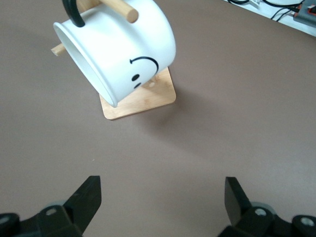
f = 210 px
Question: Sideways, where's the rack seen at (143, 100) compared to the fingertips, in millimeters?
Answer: 62 mm left.

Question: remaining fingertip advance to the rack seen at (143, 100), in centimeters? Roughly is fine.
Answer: ~30 cm.

